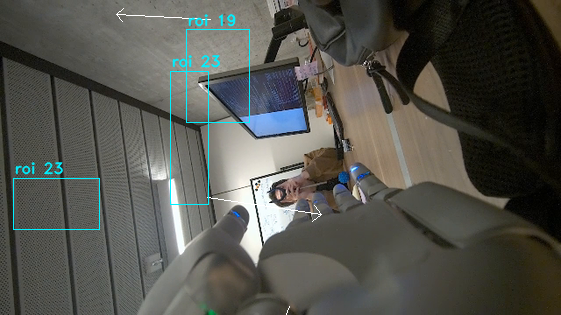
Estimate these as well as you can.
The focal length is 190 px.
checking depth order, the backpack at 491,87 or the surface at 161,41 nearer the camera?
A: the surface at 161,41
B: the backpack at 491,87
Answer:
B
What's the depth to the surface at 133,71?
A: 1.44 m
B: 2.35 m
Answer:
A
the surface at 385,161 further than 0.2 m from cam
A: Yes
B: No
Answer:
A
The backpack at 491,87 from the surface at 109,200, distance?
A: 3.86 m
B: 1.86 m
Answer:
B
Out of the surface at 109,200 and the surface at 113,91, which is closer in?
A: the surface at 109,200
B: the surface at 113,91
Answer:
A
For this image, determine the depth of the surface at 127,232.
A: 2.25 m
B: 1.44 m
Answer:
B
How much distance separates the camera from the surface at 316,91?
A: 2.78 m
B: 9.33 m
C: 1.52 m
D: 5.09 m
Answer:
C
